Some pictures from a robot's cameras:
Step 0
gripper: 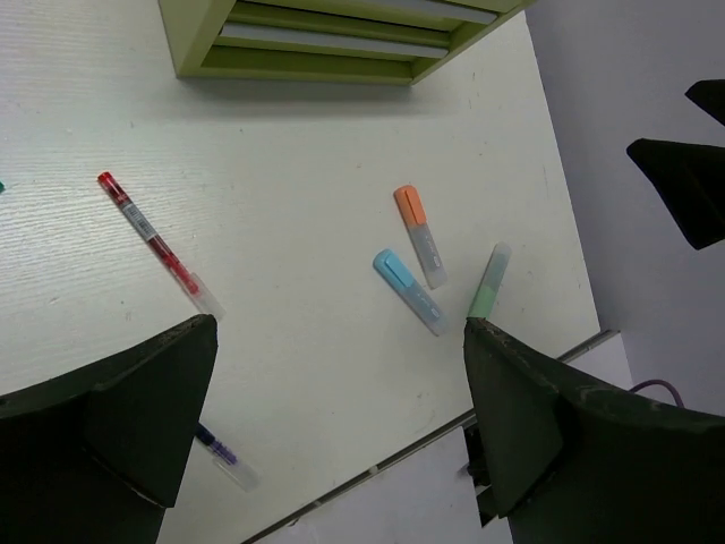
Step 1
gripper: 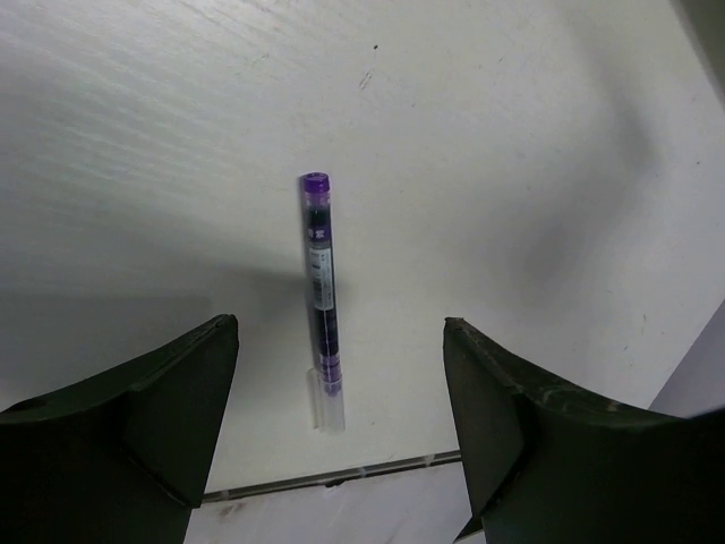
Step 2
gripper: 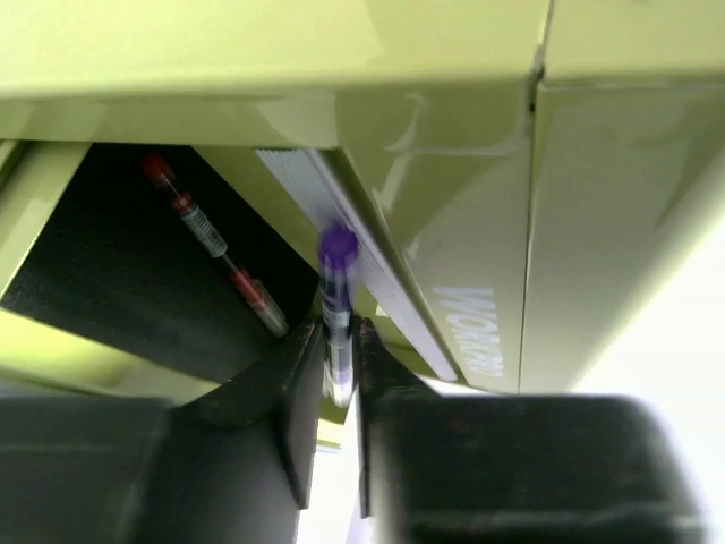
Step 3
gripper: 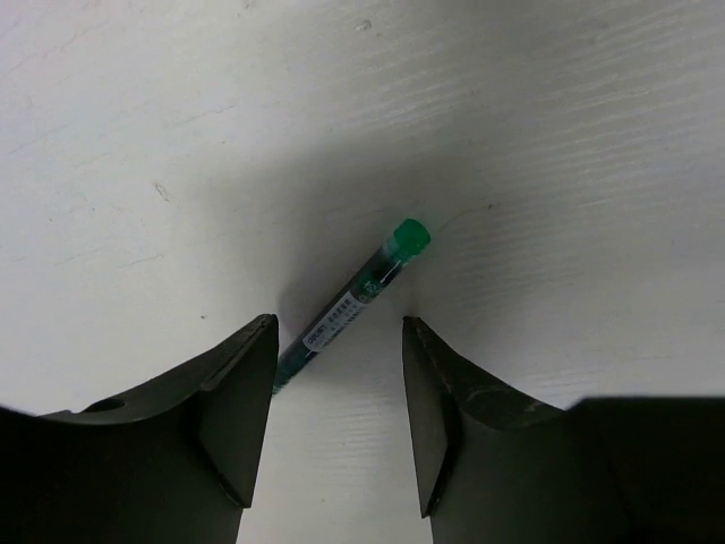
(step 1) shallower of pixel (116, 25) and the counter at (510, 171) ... Pixel (116, 25)
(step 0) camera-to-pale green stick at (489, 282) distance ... 55.7 cm
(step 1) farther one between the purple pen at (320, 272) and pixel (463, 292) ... Pixel (463, 292)
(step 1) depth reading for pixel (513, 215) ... 24.7 cm
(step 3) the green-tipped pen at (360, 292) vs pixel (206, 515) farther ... The green-tipped pen at (360, 292)
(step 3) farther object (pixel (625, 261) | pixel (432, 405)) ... Pixel (625, 261)
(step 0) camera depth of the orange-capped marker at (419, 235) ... 49.8 cm
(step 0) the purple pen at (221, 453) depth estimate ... 35.7 cm
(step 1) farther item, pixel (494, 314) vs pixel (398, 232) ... Pixel (494, 314)
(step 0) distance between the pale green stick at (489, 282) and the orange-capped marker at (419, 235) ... 12.6 cm
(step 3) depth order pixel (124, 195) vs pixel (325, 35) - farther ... Pixel (124, 195)
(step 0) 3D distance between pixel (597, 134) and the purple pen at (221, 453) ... 69.0 cm
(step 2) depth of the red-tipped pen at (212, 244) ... 21.4 cm
